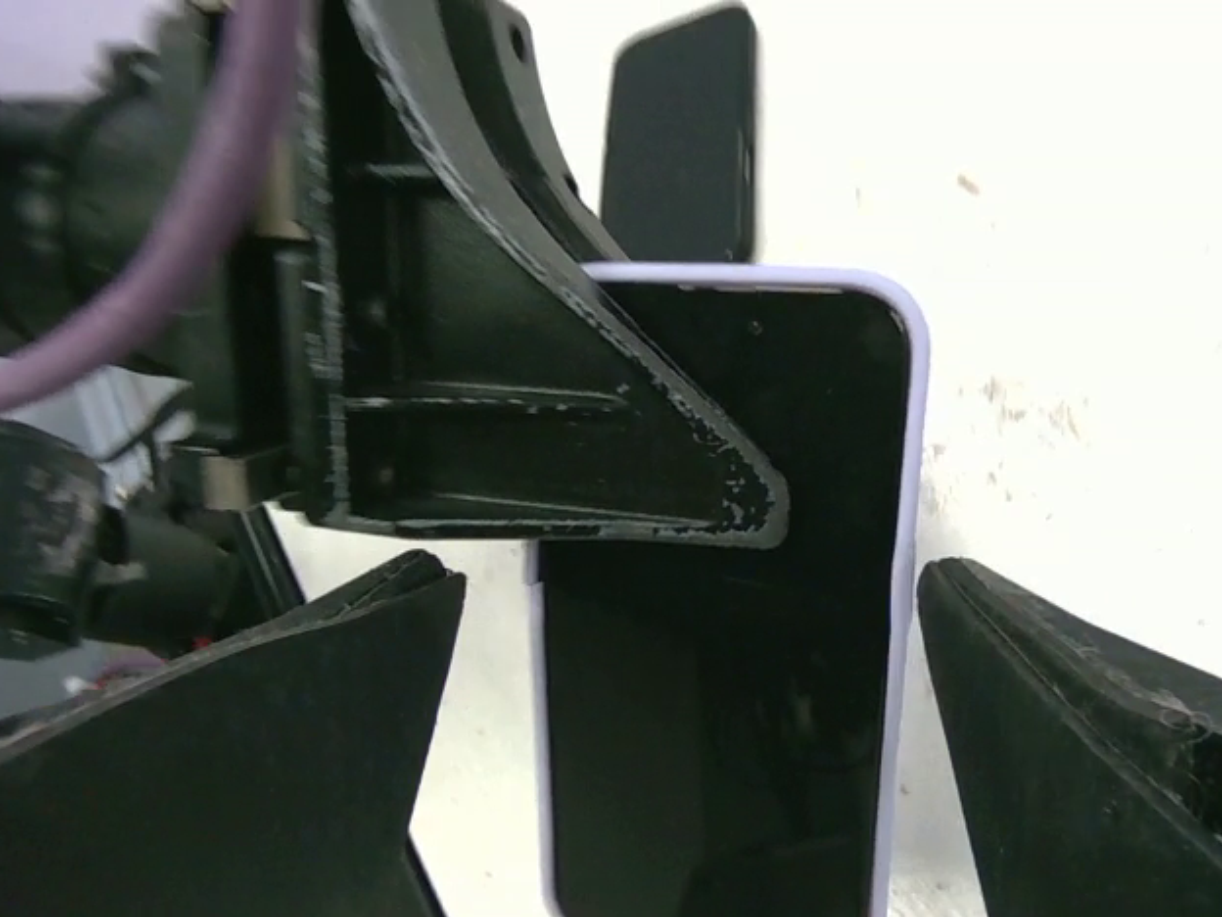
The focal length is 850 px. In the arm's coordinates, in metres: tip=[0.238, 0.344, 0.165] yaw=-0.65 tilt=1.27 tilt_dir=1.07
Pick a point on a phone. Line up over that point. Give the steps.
Phone: pixel (717, 651)
Where the gripper would land: (717, 588)
Gap right in the picture ~ -0.004 m
Gap up in the picture ~ -0.010 m
Picture right, in the arm's axes = (cos(yaw), sin(yaw)) = (cos(-0.65), sin(-0.65)) = (0.796, -0.605)
Picture up, in the arm's axes = (-sin(yaw), cos(yaw)) = (0.605, 0.796)
Move = gap right * picture right + gap up * picture up = -0.004 * (0.796, -0.605) + (-0.010) * (0.605, 0.796) = (-0.009, -0.006) m
Goal = tip + move = (0.238, 0.344) + (-0.009, -0.006) = (0.229, 0.338) m
Length of the move = sqrt((-0.009)**2 + (-0.006)**2) = 0.011 m
Lined up to begin with (within 0.02 m)? 0.011 < 0.02, so yes
